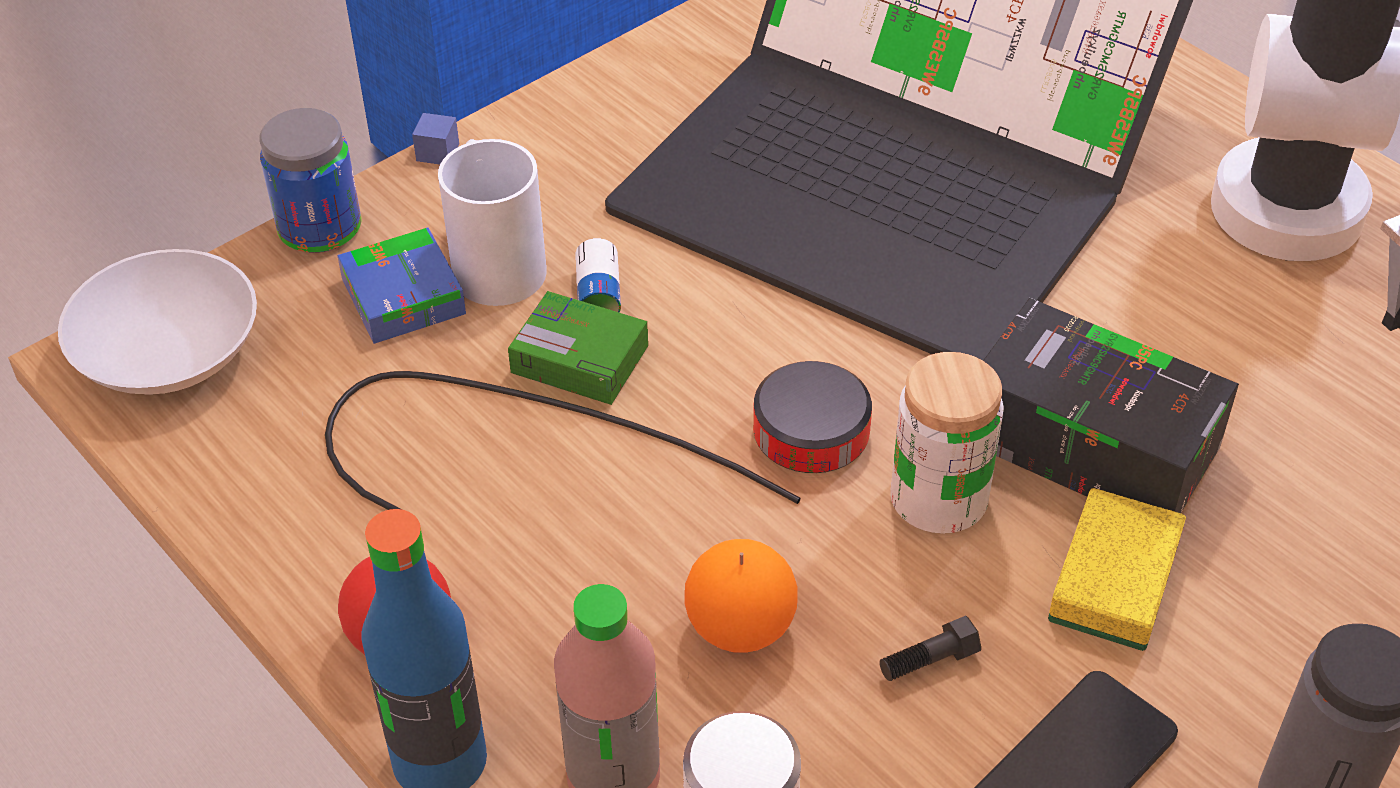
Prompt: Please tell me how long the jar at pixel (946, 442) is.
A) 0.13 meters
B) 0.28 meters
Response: A

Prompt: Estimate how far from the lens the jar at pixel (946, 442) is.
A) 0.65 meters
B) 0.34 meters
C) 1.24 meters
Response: C

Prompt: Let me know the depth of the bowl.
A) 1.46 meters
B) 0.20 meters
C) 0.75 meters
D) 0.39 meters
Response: A

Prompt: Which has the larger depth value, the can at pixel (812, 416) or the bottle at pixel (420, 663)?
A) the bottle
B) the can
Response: B

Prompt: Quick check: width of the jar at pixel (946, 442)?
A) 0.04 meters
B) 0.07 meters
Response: B

